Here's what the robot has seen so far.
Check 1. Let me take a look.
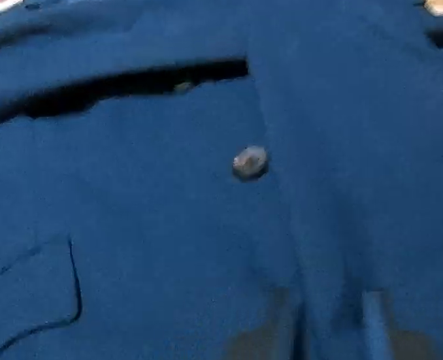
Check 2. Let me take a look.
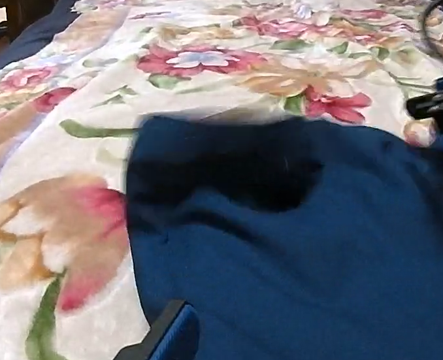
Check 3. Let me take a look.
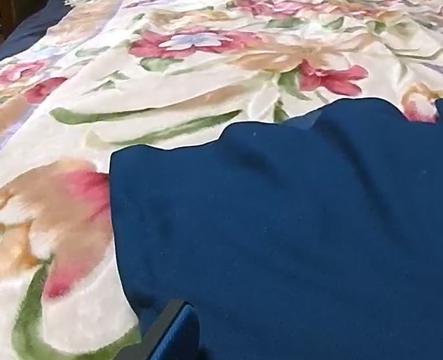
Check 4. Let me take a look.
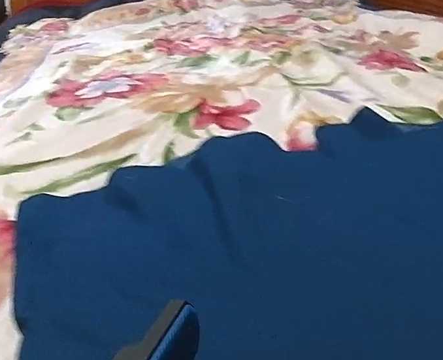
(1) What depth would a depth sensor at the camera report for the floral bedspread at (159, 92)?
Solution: 60.2 centimeters
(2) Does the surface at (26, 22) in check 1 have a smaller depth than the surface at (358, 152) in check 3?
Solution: no
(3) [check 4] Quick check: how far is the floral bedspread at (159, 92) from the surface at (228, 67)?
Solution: 16.4 centimeters
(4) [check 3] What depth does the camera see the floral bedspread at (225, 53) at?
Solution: 55.1 centimeters
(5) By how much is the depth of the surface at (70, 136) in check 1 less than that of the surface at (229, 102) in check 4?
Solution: 32.0 centimeters
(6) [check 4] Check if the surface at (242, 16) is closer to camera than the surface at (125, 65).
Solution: no
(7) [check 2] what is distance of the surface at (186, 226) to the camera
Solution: 25.4 centimeters
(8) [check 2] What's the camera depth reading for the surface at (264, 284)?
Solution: 21.4 centimeters
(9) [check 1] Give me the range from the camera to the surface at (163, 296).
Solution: 13.9 centimeters
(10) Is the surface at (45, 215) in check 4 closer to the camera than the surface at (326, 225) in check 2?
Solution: no
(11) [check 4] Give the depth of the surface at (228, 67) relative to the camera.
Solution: 70.7 centimeters
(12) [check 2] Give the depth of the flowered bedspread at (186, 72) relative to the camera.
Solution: 56.7 centimeters
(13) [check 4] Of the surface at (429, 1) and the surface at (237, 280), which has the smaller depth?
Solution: the surface at (237, 280)
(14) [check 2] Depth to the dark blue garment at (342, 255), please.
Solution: 22.1 centimeters
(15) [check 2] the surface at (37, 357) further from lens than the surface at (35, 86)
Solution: no
